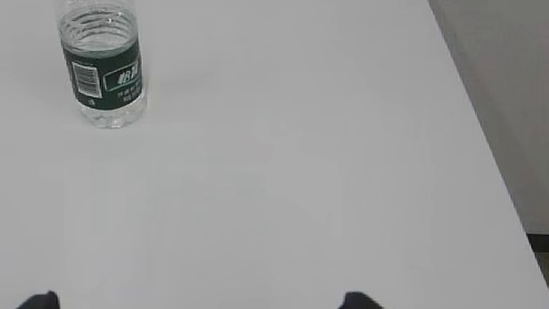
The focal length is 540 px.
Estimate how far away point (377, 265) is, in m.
0.374
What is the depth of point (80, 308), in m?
0.350
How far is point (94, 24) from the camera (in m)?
0.389
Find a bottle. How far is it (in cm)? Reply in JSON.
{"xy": [101, 47], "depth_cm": 39.6}
